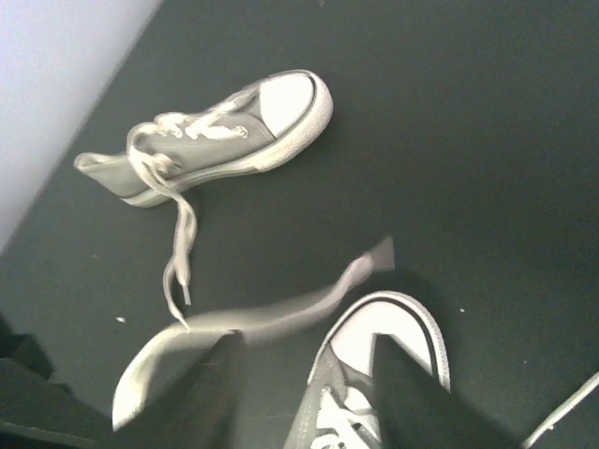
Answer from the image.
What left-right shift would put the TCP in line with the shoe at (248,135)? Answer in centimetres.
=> It comes to 4.9 centimetres left.
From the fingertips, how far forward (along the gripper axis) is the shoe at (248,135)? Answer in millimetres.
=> Approximately 255 millimetres.
